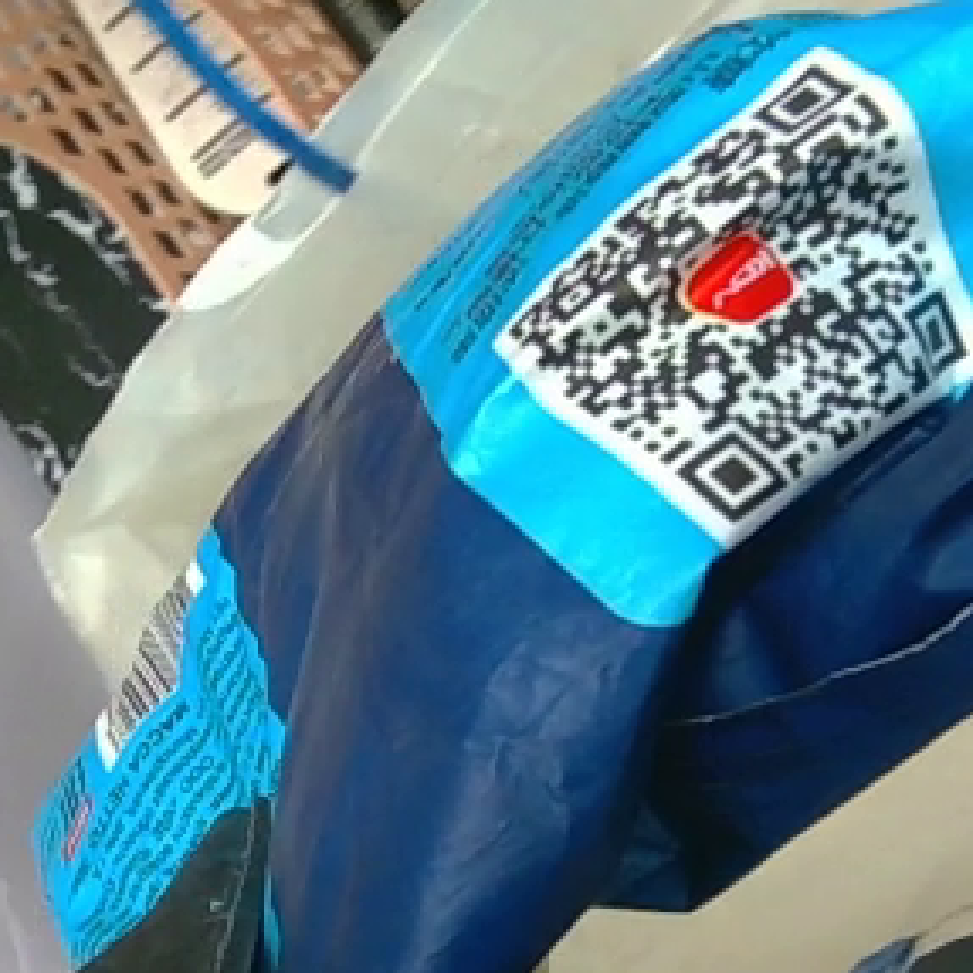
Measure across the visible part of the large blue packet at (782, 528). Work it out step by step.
Physical span ~ 5.0 cm
Edges: (538, 160), (923, 742)
Span in the image = sqrt((923 - 538)**2 + (742 - 160)**2) = 698 px
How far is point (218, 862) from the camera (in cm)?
12.2
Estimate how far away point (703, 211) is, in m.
0.086
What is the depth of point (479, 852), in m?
0.079
